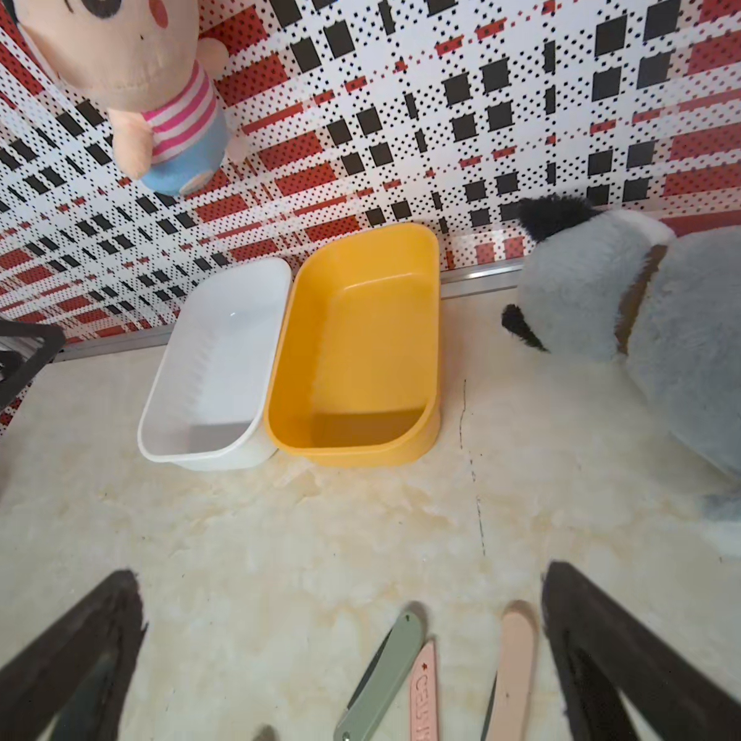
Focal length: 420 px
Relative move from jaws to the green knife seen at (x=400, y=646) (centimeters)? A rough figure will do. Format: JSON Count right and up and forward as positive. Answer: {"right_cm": 5, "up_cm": -22, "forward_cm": 12}
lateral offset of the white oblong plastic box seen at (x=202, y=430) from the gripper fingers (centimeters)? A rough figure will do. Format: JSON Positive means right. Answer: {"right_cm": -16}
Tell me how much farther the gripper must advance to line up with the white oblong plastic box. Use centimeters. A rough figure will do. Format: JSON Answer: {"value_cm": 36}
